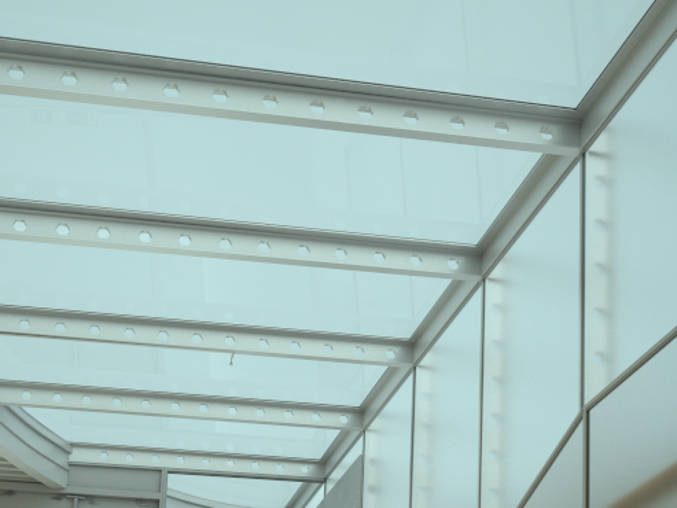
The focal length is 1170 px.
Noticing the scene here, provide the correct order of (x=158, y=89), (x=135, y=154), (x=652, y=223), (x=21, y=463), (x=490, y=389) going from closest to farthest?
1. (x=652, y=223)
2. (x=158, y=89)
3. (x=135, y=154)
4. (x=490, y=389)
5. (x=21, y=463)

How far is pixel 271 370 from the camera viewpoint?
1179 centimetres

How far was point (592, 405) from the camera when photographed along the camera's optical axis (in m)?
3.54

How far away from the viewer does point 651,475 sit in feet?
10.2

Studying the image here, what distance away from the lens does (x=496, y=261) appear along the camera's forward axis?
9534 mm

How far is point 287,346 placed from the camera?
11001mm

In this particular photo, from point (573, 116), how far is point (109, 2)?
3008 millimetres

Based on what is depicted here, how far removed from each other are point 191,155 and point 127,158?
0.44 metres

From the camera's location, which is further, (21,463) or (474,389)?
(21,463)

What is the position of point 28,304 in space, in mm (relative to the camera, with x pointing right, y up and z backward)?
(-2655, -386, -10418)

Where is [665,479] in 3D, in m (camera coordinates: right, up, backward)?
(0.84, -0.55, -3.02)

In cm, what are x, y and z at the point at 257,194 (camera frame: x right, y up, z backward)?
(-58, 40, -904)

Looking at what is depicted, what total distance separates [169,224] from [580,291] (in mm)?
3154

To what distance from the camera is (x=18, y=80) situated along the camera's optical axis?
7.52 m

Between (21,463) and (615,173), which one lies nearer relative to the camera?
(615,173)

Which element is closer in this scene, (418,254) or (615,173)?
(615,173)

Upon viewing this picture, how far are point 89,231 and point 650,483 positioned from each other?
21.7 ft

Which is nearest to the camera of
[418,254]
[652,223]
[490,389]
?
[652,223]

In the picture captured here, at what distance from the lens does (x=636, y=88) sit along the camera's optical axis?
305 inches

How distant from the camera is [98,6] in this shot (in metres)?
7.30

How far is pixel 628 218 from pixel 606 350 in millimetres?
743

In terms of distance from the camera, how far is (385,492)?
37.5 ft

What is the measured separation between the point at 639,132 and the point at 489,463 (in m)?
2.51
